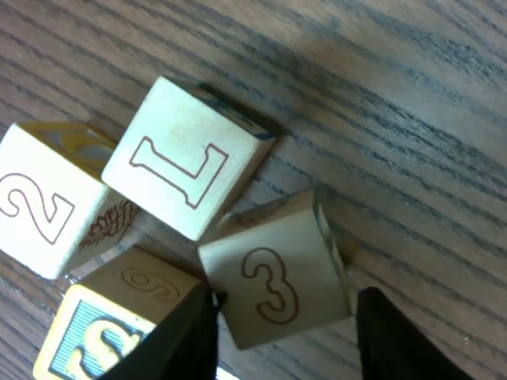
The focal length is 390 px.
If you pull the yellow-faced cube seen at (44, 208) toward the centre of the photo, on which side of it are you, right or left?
right
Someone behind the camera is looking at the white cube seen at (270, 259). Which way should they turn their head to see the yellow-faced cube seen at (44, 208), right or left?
left
